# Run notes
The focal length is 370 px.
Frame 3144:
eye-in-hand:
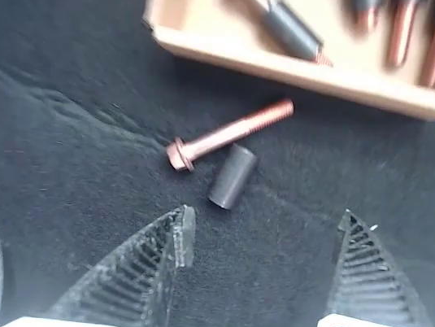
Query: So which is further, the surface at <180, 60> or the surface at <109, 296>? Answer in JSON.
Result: {"estimate": "surface at <180, 60>"}
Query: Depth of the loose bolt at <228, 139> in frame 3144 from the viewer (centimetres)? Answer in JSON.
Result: {"estimate_cm": 22}
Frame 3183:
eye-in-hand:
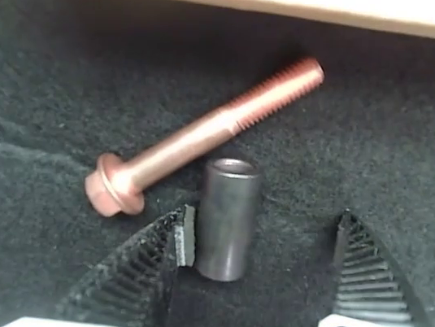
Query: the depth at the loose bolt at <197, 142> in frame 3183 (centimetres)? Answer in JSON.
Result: {"estimate_cm": 12}
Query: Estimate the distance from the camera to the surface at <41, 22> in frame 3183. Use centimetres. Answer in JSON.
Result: {"estimate_cm": 13}
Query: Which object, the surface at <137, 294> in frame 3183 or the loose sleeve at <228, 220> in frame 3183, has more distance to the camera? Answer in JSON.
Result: {"estimate": "loose sleeve at <228, 220> in frame 3183"}
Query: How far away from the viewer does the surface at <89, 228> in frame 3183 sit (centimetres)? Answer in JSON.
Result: {"estimate_cm": 15}
